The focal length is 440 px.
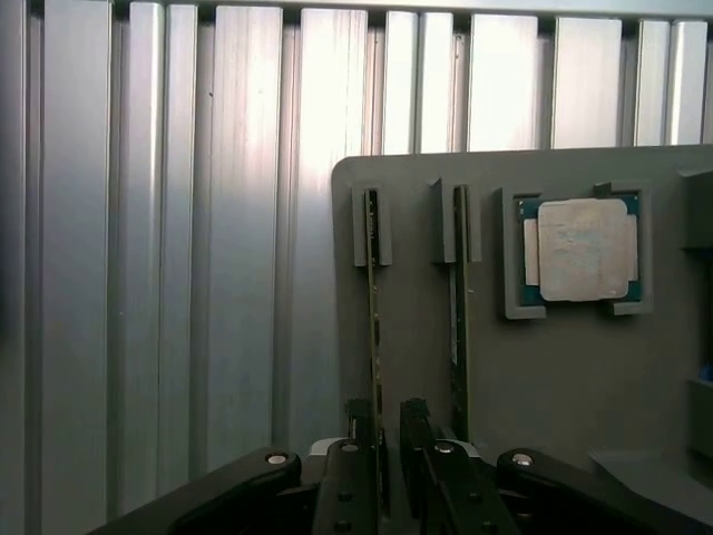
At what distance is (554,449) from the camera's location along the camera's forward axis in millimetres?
202

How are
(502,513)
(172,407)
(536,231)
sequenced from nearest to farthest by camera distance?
(502,513), (536,231), (172,407)

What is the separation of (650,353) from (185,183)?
0.230 m

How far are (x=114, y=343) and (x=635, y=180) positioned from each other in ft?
0.813

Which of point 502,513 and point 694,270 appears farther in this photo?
point 694,270

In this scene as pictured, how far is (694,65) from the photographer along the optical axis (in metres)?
0.205

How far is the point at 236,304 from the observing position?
0.206 meters

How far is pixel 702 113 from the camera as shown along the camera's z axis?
206mm

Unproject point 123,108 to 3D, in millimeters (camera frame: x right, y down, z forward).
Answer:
(-110, -78, 205)

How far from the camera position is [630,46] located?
20.7 cm

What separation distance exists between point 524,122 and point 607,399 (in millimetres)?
135

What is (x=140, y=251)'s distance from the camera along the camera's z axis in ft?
0.676

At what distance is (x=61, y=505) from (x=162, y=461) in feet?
0.174

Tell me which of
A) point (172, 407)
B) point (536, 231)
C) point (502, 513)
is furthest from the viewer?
point (172, 407)

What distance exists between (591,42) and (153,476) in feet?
0.959

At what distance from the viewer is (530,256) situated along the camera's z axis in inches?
7.35

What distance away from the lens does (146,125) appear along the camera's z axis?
20.5 cm

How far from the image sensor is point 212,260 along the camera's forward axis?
0.676ft

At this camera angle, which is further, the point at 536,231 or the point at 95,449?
the point at 95,449

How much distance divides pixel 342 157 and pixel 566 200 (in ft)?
0.328

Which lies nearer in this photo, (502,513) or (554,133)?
(502,513)

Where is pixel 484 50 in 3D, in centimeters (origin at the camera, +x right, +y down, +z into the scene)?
(6.0, -10.4, 20.4)

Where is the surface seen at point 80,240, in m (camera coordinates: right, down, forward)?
(-0.130, -0.015, 0.205)
